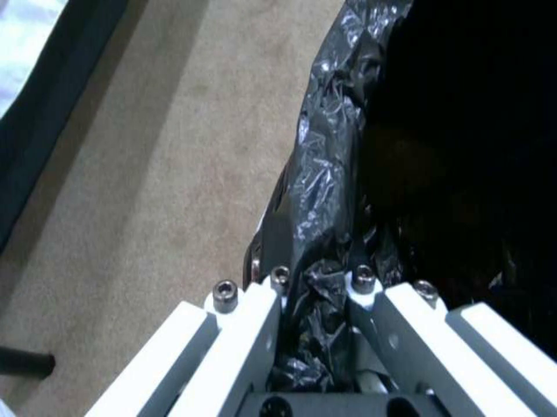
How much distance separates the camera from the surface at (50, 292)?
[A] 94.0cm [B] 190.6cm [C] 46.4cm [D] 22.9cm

[C]

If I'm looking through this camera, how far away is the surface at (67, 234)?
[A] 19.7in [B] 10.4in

[A]

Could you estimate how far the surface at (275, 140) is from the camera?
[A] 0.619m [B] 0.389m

[A]

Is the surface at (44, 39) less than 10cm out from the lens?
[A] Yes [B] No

[B]

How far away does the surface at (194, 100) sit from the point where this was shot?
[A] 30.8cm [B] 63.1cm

[B]

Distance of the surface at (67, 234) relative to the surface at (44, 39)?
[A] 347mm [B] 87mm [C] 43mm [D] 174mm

[A]

